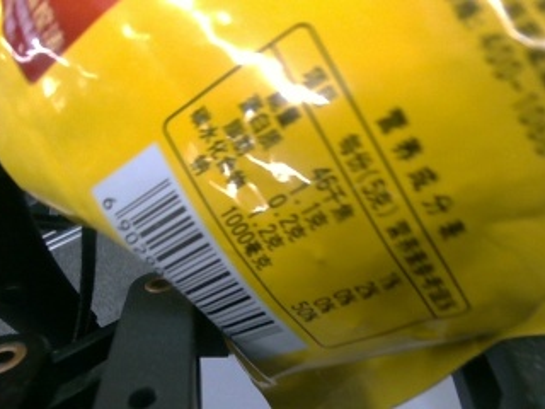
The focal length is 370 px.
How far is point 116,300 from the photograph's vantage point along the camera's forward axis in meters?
1.054

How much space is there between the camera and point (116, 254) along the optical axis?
3.797 feet

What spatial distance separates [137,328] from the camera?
6.8cm

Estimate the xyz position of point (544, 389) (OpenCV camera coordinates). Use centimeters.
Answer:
(3.9, 2.6, 5.1)

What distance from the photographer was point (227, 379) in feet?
0.542

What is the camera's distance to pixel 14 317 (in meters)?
0.320

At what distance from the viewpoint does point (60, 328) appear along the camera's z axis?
34.9 centimetres

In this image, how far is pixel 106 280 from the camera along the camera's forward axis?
1.104m

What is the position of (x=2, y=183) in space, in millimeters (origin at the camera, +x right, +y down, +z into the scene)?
(-179, -14, 248)

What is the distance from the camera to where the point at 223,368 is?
0.169 meters

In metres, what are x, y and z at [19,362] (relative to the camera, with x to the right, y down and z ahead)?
(-0.041, 0.026, 0.061)

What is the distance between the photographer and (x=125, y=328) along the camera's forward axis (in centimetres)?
6.8
